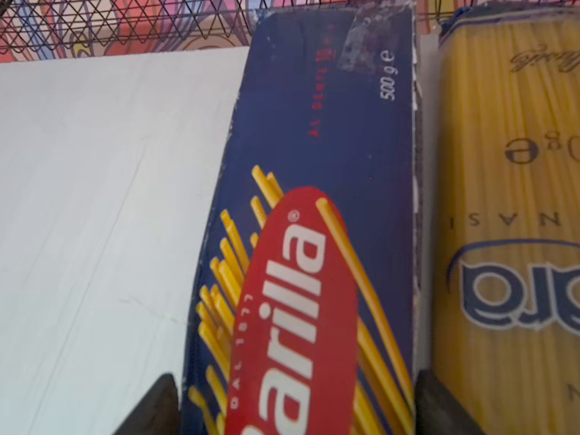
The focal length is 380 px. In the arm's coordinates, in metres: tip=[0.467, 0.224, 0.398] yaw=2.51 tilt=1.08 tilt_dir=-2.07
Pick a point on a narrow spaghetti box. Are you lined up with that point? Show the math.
Narrow spaghetti box: at (297, 368)
Going straight down, the gripper lands at: (284, 391)
Gap right in the image ≈ 0.005 m
Gap up in the image ≈ 0.004 m
Image right, in the arm's axes = (cos(yaw), sin(yaw)) = (cos(2.51), sin(2.51)) = (-0.807, 0.590)
Image up, in the arm's axes = (-sin(yaw), cos(yaw)) = (-0.590, -0.807)
Move = gap right * image right + gap up * image up = 0.005 * (-0.807, 0.590) + 0.004 * (-0.590, -0.807) = (-0.006, 0.000) m
Goal = tip + move = (0.467, 0.224) + (-0.006, 0.000) = (0.461, 0.224) m
Distance to move = sqrt((-0.006)^2 + 0.000^2) = 0.006 m
Lined up (within 0.02 m)? 0.006 < 0.02, so yes
